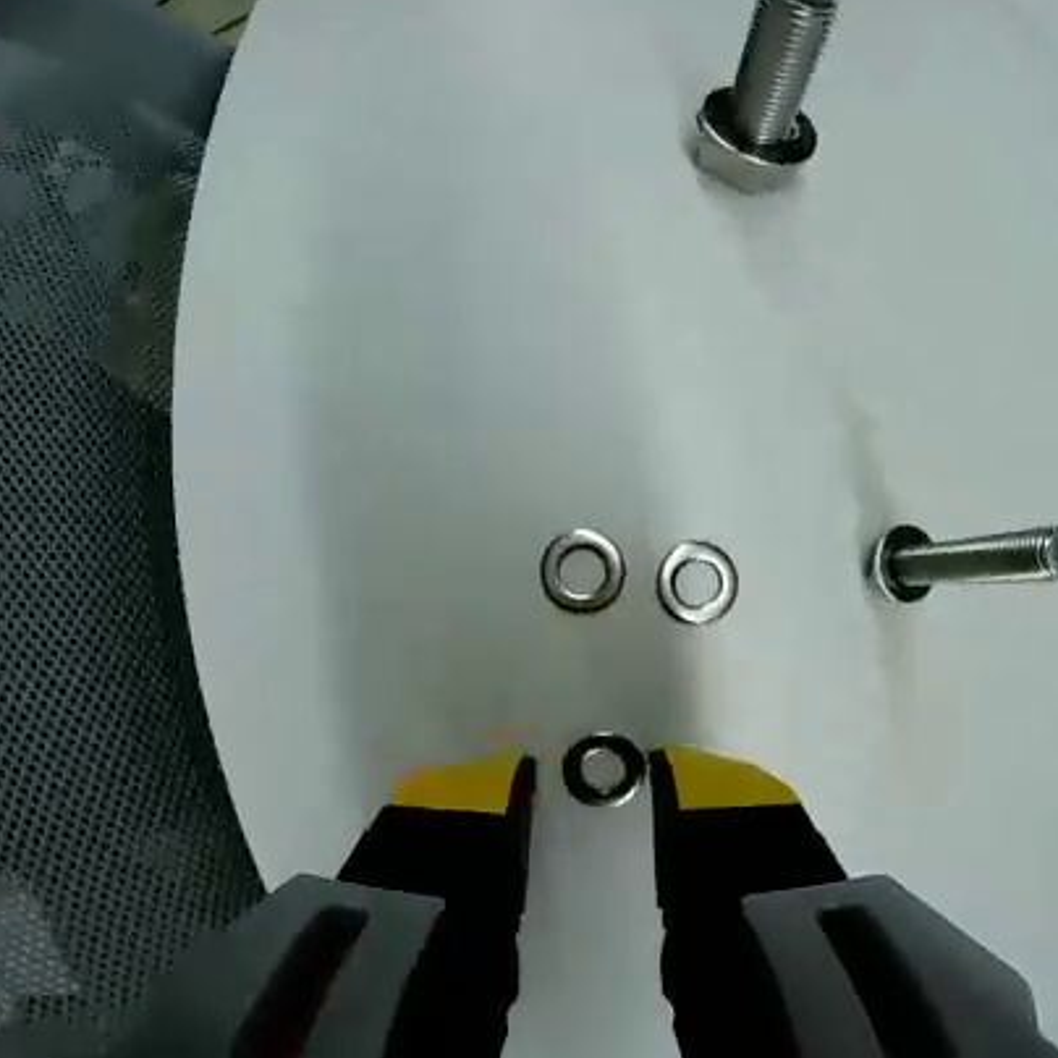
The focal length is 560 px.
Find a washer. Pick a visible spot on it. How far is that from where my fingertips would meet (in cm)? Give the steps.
Where the fingertips would meet: at (618, 737), depth ≈ 12.8 cm
Washer: at (695, 551), depth ≈ 12.7 cm
Forward = object depth − fingertip depth = 12.7 − 12.8 = -0.1 cm
Right of the fingertips ≈ 1.7 cm
Down from the fingertips ≈ -4.6 cm
Total distance = √(forward² + right² + down²) = √((-0.1)² + 1.7² + (-4.6)²) = 4.9 cm
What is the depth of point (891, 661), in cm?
12.2
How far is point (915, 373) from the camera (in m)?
0.132
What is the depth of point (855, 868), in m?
0.115
